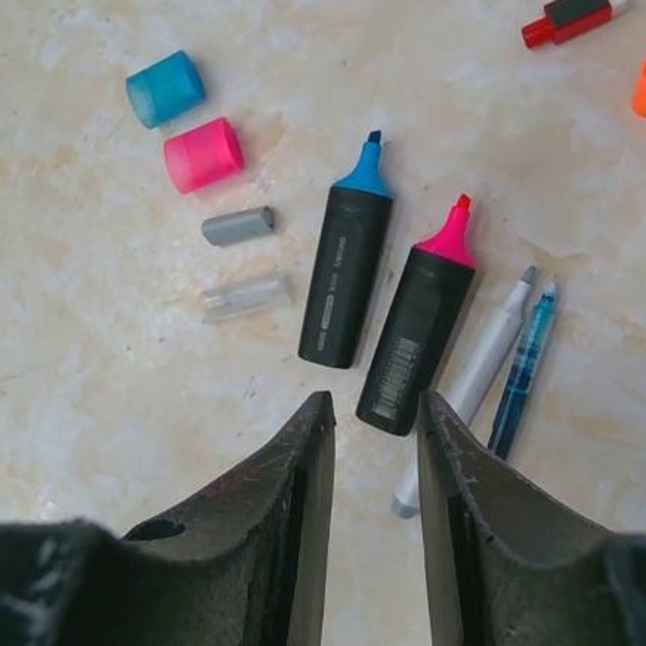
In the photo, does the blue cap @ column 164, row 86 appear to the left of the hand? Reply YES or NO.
YES

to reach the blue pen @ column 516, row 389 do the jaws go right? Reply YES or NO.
YES

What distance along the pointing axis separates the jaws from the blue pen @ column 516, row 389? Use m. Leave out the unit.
0.059

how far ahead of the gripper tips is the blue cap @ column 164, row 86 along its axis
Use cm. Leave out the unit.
18.8

